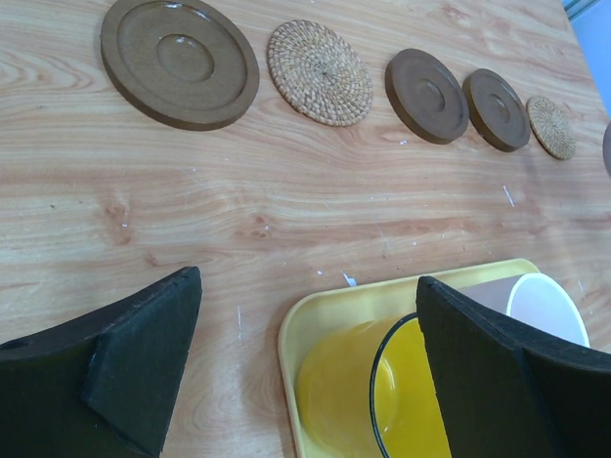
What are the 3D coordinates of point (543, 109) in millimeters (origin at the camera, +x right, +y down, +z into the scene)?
(332, -167, 526)

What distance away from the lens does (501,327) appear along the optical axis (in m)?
0.091

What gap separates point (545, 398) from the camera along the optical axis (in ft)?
0.220

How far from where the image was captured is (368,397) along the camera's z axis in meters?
0.174

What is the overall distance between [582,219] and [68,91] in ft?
1.902

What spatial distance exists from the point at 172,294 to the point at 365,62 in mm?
336

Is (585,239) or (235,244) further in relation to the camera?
(585,239)

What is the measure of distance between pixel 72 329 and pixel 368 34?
15.83 inches

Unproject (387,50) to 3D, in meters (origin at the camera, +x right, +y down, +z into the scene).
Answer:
(0.087, -0.190, 0.405)

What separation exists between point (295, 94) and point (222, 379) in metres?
0.226

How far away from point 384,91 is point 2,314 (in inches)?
13.79

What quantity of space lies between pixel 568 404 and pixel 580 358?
0.014 metres

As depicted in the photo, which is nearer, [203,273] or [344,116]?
[203,273]

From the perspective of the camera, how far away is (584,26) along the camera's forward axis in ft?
2.404

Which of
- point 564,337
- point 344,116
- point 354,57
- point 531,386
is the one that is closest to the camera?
point 531,386

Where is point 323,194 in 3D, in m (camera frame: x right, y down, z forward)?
(0.014, -0.027, 0.306)

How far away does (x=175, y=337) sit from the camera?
12.3 cm

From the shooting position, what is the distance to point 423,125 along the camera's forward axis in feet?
1.241

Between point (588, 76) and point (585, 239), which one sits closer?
point (585, 239)

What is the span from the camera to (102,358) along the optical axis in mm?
80

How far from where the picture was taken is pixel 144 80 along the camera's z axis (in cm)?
25.4

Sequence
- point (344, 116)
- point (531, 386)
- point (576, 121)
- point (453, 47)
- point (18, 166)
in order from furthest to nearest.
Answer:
1. point (576, 121)
2. point (453, 47)
3. point (344, 116)
4. point (18, 166)
5. point (531, 386)

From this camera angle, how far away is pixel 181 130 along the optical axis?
264mm
